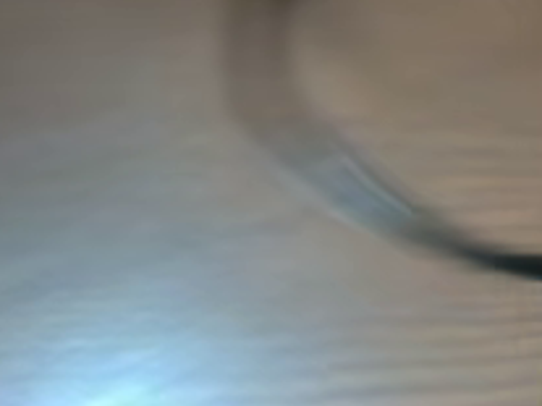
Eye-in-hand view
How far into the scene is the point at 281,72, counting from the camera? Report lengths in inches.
~7.5 in
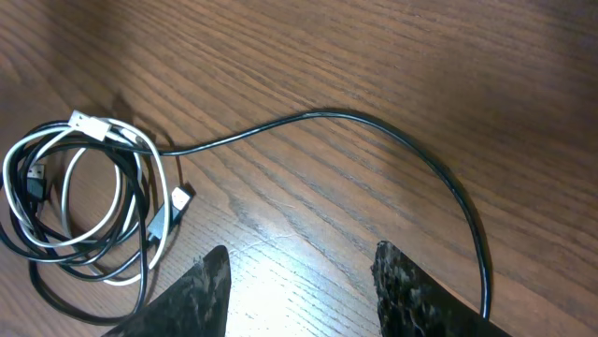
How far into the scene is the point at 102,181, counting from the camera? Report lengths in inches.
~9.6 in
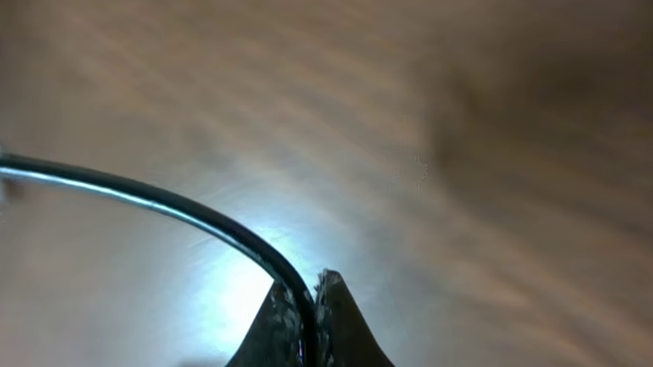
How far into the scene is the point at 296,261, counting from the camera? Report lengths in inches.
~7.1 in
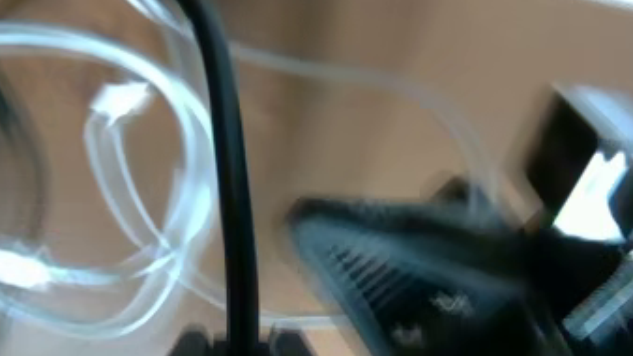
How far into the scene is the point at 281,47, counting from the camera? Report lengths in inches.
~16.5 in
